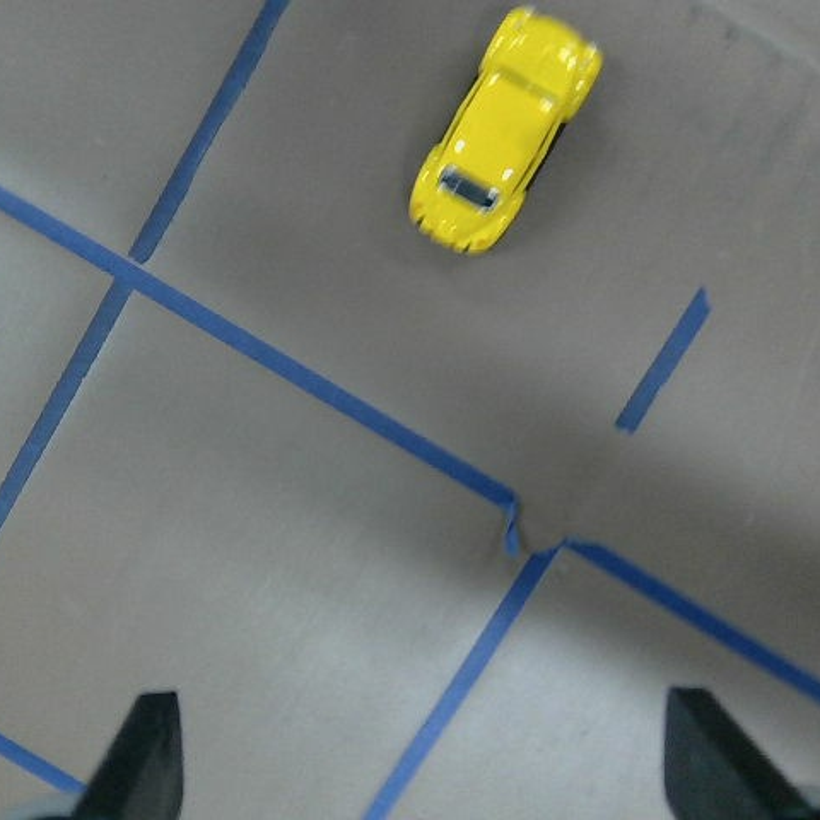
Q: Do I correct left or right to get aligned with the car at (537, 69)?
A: right
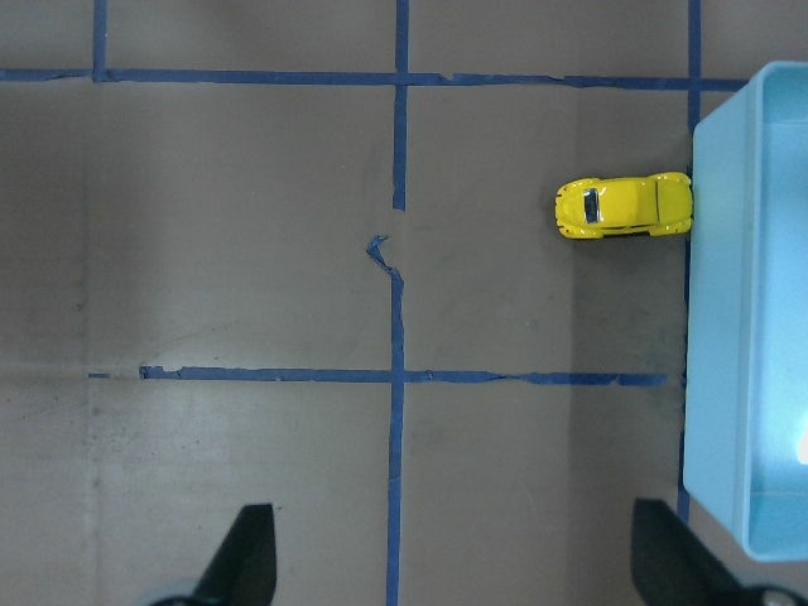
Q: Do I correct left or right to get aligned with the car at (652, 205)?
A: right
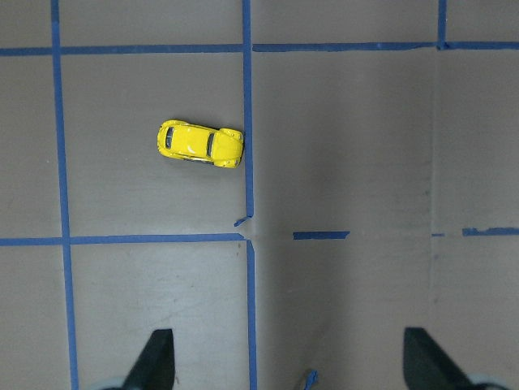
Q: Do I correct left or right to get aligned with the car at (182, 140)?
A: left
